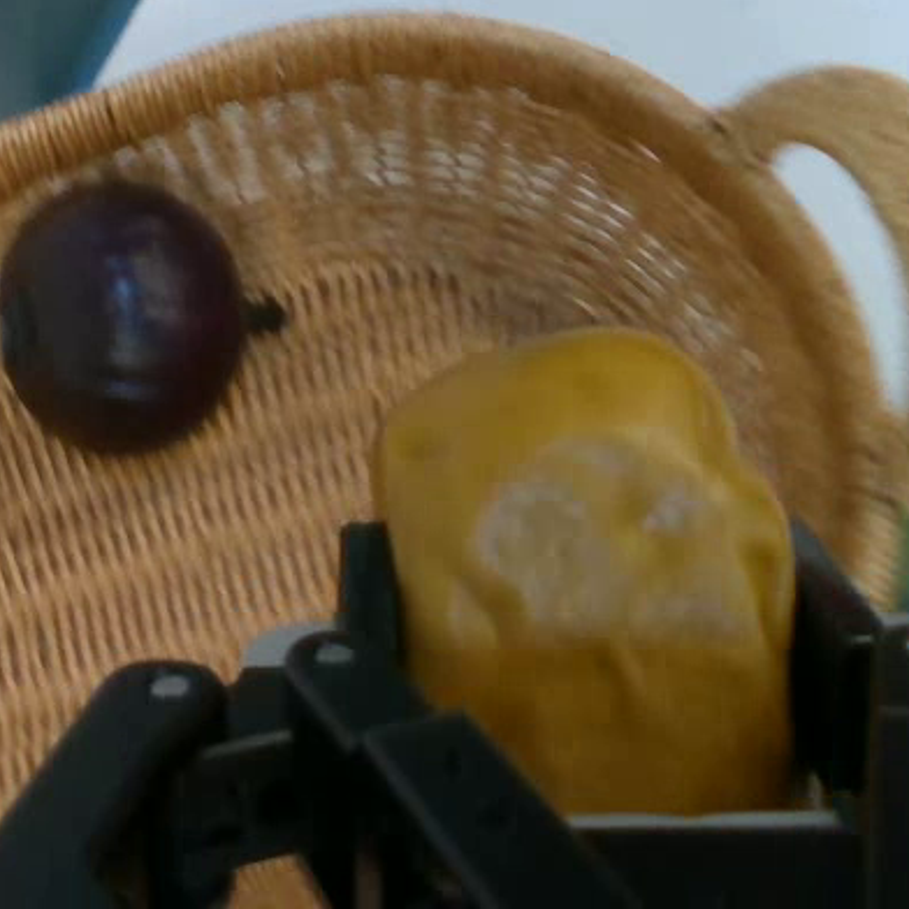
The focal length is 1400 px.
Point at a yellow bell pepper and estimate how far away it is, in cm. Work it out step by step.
Location: (592, 573)
Opposite edges: (404, 605), (792, 553)
Apparent size = √((792 - 404)² + (605 - 553)²) = 391 px
True size ≈ 4.4 cm
Distance from the camera = focal length · true size / apparent size = 1400 · 4.4 / 391 = 15.8 cm
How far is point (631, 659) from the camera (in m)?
0.150
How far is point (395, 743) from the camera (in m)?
0.112
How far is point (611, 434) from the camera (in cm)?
16.1
